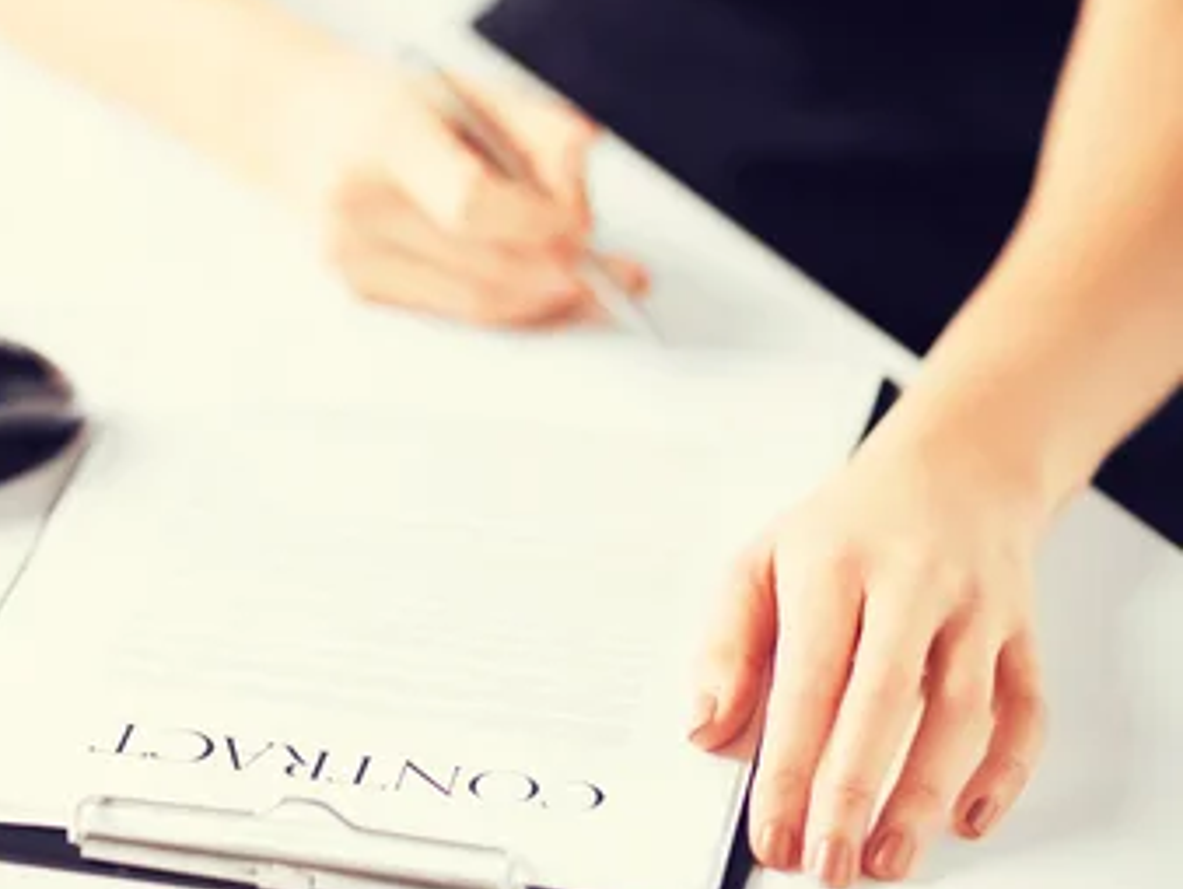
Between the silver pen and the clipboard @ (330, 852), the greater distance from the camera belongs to the silver pen.
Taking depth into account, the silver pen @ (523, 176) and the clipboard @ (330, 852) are 31.9 cm apart.
